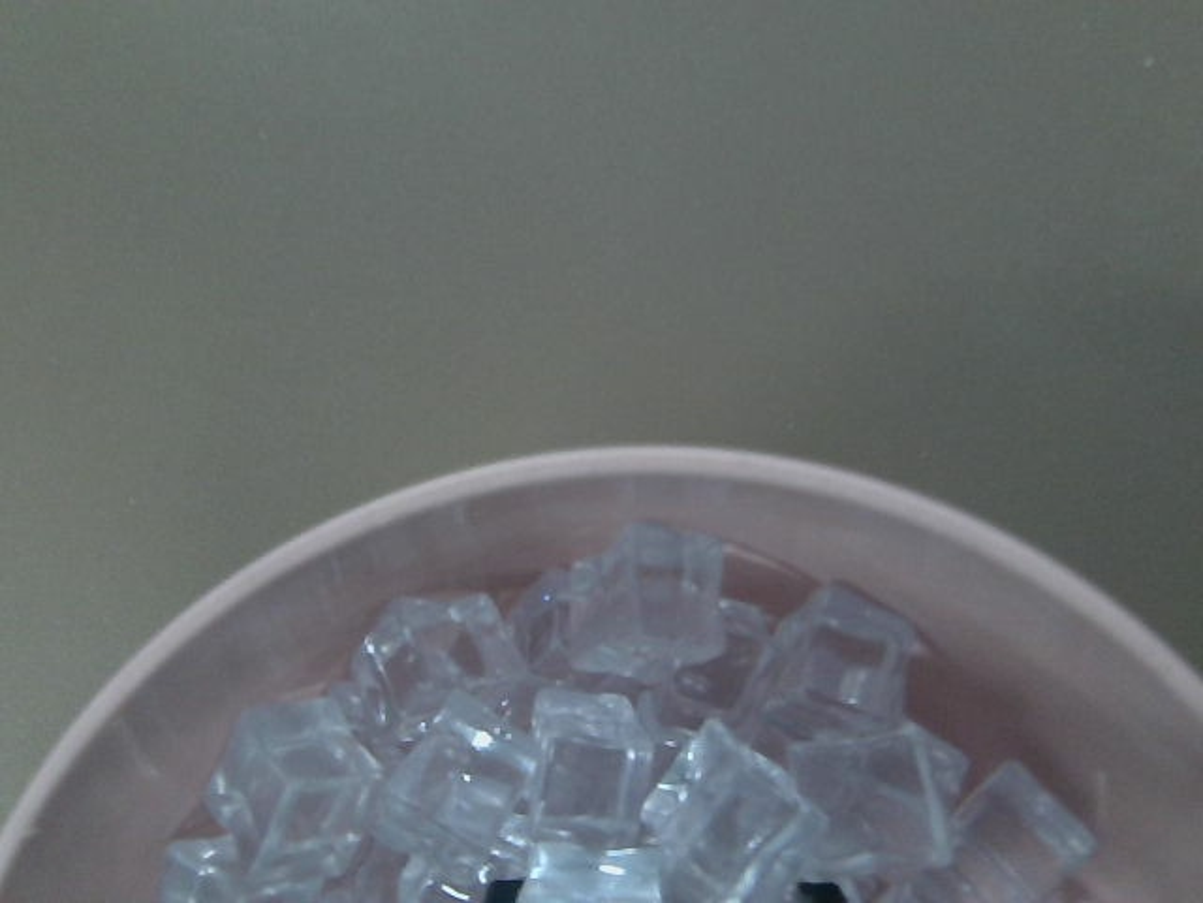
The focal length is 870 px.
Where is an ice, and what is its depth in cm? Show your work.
Position in the image: (570, 715)
Edges: (541, 765), (648, 770)
Size in the image = √((648 − 541)² + (770 − 765)²) = 107 px
Actual size ≈ 1.9 cm
Distance from the camera = focal length × actual size ÷ size in the image = 870 × 1.9 ÷ 107 = 15.4 cm
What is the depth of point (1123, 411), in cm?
21.0
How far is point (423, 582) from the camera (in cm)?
21.1
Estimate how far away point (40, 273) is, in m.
0.225
